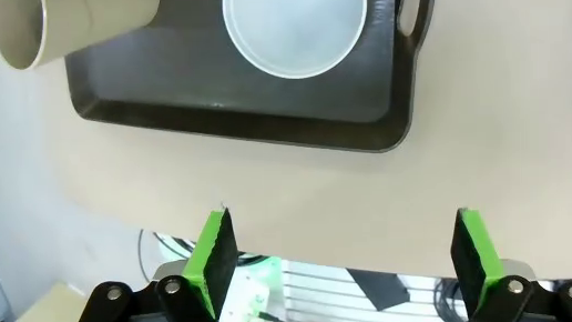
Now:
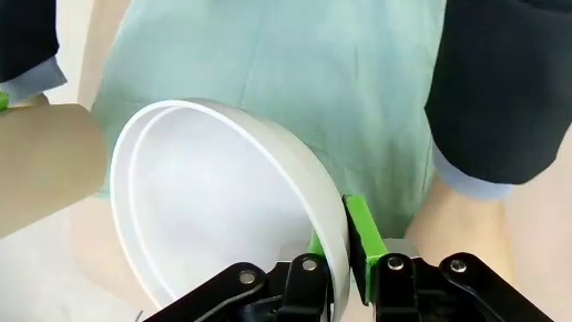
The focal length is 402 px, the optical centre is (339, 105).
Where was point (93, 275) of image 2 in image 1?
[85, 203]
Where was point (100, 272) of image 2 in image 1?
[89, 198]
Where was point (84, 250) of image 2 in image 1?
[70, 180]
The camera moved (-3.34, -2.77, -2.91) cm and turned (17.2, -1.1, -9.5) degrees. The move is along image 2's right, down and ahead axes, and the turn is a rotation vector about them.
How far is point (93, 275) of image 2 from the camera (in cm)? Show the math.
Same point in image 1: (85, 203)
Lens distortion: too large to triangulate
Depth ~ 48.2 cm
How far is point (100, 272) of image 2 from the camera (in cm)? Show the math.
Same point in image 1: (89, 198)
Lens distortion: too large to triangulate
Depth ~ 47.9 cm
